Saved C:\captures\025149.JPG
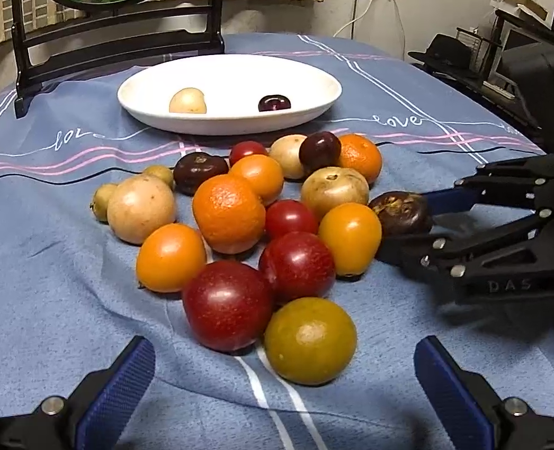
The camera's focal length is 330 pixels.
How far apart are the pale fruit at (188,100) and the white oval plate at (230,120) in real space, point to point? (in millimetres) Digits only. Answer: 58
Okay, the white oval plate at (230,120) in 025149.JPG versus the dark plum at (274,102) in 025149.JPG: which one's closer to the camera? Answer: white oval plate
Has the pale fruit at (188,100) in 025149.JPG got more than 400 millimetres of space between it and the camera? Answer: no
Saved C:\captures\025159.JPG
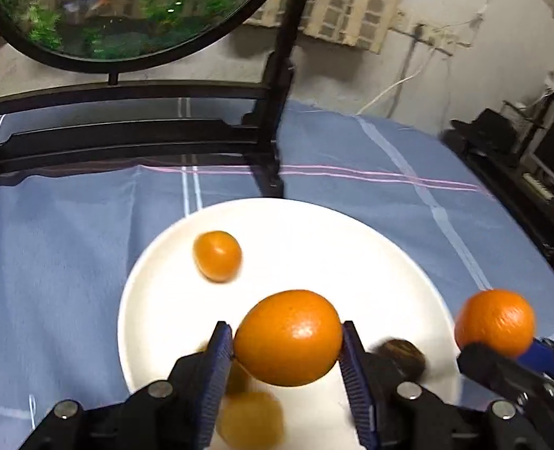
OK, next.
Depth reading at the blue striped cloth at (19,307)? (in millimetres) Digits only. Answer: 183
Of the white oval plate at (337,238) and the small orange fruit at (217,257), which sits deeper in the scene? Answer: white oval plate
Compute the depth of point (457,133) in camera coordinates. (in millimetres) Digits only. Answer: 1193
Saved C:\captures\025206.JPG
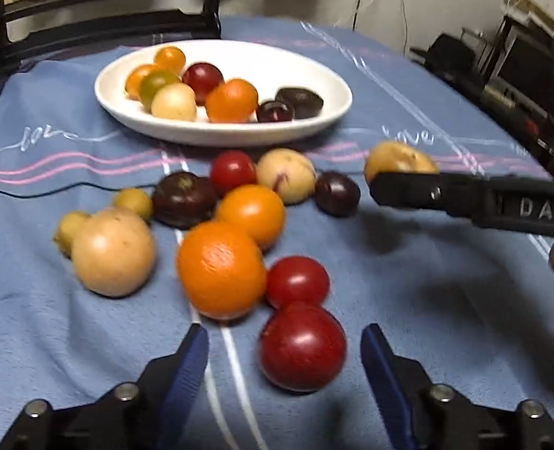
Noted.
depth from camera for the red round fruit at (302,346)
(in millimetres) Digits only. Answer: 116
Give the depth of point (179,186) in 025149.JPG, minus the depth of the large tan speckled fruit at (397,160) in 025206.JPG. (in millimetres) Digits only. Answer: 66
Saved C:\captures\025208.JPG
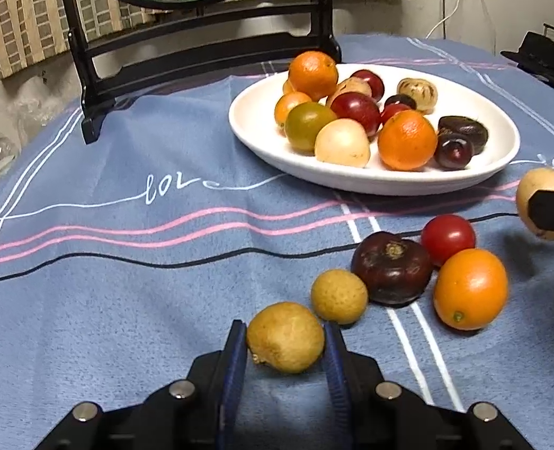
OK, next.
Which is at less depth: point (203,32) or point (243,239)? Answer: point (243,239)
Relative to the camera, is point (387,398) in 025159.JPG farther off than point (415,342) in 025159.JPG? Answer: no
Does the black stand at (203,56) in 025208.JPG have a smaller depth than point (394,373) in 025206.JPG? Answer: no
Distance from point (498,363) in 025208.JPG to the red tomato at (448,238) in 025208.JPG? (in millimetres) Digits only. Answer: 70
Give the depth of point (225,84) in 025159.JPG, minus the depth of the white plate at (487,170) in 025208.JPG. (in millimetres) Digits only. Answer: 144
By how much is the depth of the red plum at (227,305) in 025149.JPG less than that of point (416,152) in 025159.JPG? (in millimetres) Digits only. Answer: 396
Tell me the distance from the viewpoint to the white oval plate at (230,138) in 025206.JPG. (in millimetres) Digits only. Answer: 223
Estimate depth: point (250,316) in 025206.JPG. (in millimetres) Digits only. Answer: 158
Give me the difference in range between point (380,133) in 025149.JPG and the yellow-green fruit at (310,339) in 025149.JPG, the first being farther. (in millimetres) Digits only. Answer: 213
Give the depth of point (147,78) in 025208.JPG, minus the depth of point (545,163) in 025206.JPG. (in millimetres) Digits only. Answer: -399
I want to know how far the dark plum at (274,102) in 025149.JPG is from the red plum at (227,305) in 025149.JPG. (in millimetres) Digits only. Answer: 230
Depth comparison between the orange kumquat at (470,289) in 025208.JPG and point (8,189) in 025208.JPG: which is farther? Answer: point (8,189) in 025208.JPG
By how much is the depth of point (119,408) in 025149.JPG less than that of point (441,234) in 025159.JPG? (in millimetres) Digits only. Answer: 295
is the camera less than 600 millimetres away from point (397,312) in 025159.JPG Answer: yes
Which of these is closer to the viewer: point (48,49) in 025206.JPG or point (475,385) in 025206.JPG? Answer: point (475,385) in 025206.JPG
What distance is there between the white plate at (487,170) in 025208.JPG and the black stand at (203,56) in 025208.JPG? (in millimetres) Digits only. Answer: 381
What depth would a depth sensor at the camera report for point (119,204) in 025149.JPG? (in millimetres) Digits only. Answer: 175
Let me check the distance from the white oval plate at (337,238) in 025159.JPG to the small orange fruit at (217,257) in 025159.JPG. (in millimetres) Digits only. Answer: 119
